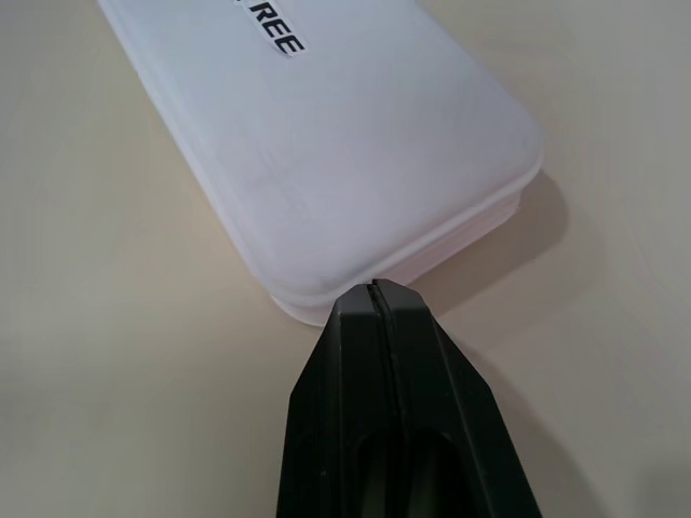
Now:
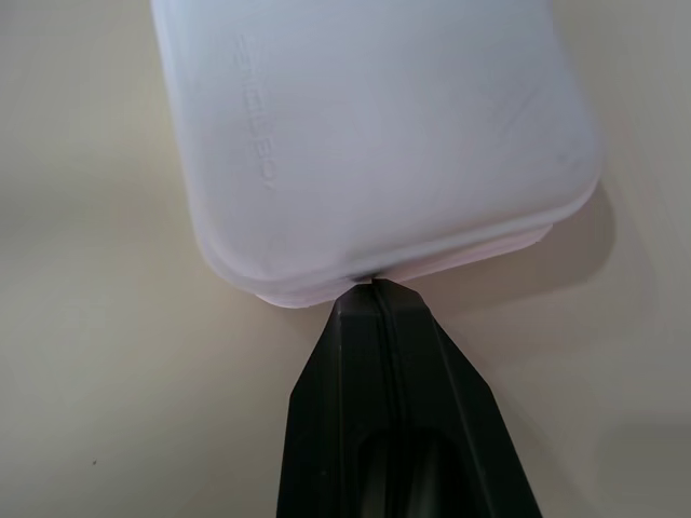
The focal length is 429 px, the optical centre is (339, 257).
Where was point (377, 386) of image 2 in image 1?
on the gripper
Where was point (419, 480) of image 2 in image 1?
on the gripper
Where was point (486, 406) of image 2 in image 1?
on the gripper
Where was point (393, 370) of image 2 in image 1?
on the gripper
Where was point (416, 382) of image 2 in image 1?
on the gripper
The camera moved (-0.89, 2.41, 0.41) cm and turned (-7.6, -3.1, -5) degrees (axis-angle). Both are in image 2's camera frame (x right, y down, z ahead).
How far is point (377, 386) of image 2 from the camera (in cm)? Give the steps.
In image 1: it moves with the camera, so can't triangulate
Depth by eye ≈ 6.1 cm
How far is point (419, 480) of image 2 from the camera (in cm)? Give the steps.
In image 1: it moves with the camera, so can't triangulate
Depth by eye ≈ 6.0 cm
